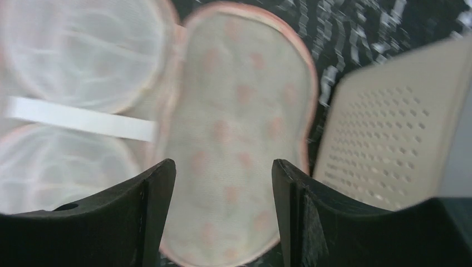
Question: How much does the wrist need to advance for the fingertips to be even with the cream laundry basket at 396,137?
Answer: 4.1 cm

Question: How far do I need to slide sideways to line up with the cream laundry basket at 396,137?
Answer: right 14.1 cm

